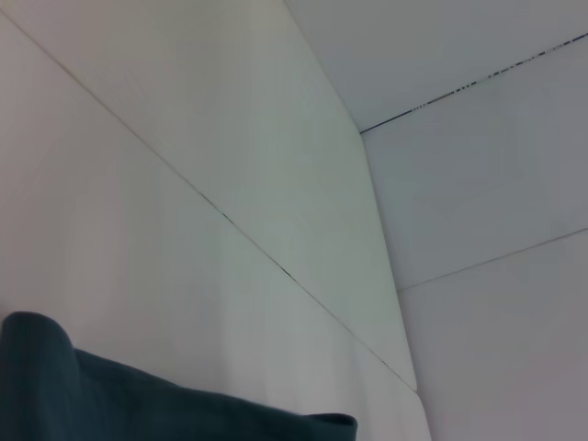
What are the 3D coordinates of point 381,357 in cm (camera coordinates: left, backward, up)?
(-12.8, -76.7, -18.2)

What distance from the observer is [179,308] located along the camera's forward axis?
36.0 centimetres

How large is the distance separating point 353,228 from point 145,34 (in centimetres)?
50.3

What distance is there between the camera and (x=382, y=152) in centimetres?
117.8

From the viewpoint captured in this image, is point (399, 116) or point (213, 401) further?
point (399, 116)

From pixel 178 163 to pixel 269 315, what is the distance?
0.498 feet

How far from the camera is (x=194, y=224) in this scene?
416 mm

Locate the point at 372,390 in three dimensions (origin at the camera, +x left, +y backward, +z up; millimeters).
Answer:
(-102, -679, -201)

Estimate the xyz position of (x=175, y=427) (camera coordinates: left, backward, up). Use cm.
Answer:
(6.1, -30.5, -11.0)

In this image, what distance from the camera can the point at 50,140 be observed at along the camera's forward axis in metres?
0.30

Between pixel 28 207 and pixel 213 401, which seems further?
pixel 213 401

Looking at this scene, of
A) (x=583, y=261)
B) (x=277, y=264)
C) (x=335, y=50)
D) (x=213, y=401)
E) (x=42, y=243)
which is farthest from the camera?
(x=335, y=50)

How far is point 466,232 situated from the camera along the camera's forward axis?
1.01m

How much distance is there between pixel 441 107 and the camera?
1151 millimetres

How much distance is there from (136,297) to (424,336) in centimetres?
73.4

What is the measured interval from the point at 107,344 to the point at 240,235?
20.8 cm

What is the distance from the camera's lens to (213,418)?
0.33 metres

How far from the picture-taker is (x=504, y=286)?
0.94m

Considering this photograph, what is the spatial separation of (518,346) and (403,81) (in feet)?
1.79

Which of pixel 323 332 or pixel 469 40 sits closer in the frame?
pixel 323 332

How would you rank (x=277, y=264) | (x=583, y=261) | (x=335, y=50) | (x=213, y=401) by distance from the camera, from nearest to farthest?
1. (x=213, y=401)
2. (x=277, y=264)
3. (x=583, y=261)
4. (x=335, y=50)

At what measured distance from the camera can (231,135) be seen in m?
0.55

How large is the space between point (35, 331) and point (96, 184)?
11.4 centimetres
